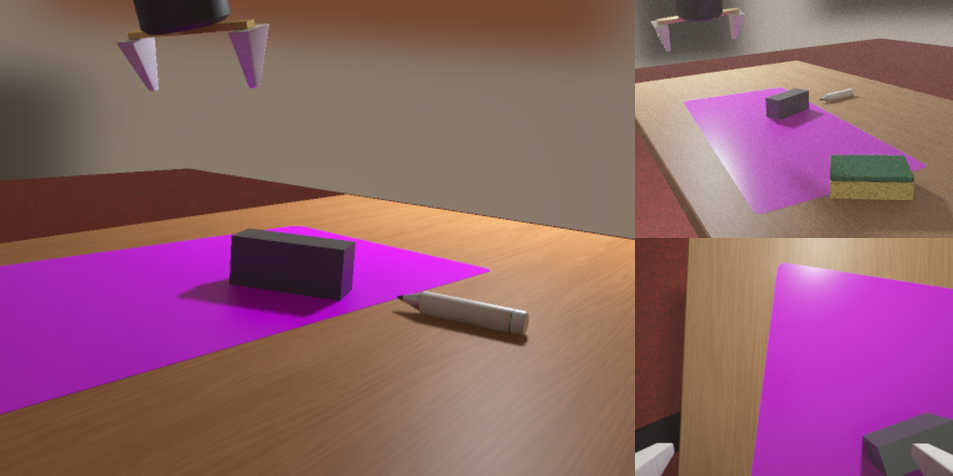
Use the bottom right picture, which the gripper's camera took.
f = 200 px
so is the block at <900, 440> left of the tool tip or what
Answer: Nope.
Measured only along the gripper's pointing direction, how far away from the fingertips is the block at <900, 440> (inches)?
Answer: Around 3.7 in forward.
